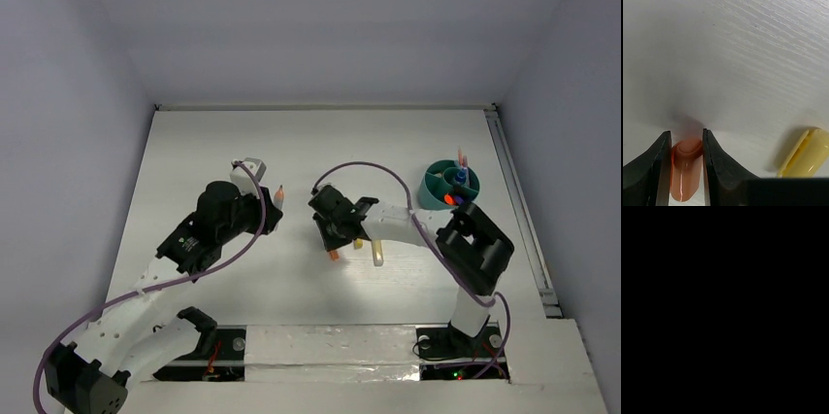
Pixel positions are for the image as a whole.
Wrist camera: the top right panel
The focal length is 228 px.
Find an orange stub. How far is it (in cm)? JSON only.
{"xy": [684, 174], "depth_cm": 14.0}
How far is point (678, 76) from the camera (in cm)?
14.1
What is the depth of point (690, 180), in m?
0.14
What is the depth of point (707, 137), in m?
0.13
